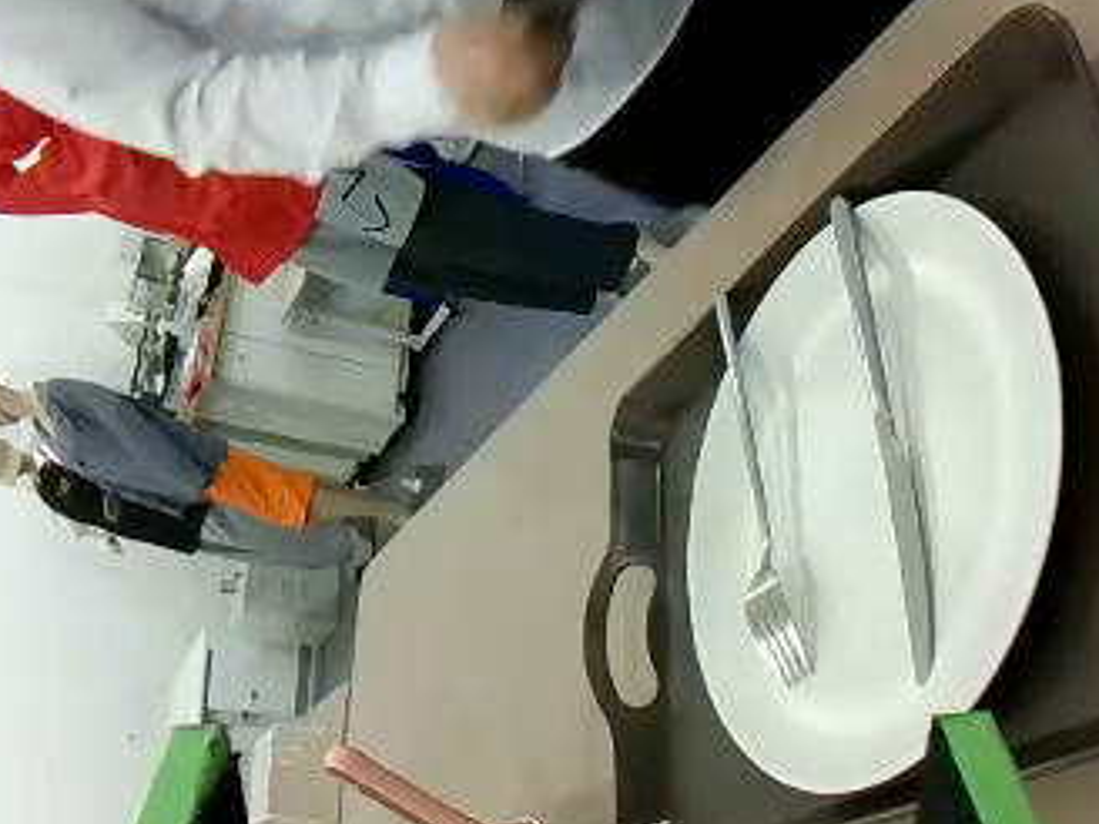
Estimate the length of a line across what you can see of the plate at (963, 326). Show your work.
Actual size: about 25.3 cm
Edge pixels: (809, 788), (941, 196)
Size in the image = sqrt((941 - 809)^2 + (788 - 196)^2) = 607 px
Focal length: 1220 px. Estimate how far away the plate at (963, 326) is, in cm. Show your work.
Distance from the camera = focal length * actual size / size in the image = 1220 * 25.3 / 607 = 50.9 cm
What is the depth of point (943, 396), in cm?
47.6
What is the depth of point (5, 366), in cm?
517.7
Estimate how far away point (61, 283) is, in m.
5.42
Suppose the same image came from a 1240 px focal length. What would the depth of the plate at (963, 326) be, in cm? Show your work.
Distance from the camera = focal length * actual size / size in the image = 1240 * 25.3 / 607 = 51.7 cm
